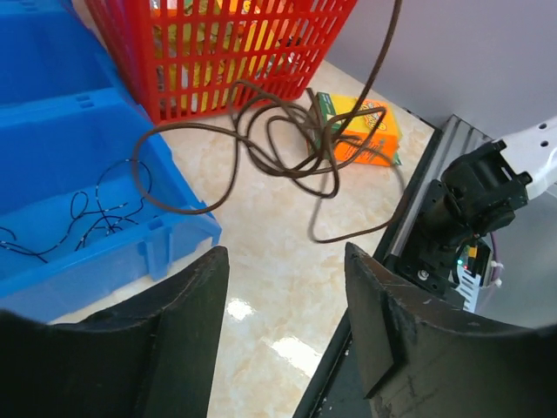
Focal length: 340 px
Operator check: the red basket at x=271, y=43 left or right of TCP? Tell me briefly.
The red basket? left.
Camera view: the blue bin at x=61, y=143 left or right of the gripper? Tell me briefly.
From what I can see, left.
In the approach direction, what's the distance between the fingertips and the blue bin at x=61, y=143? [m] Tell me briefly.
Around 0.169 m forward.
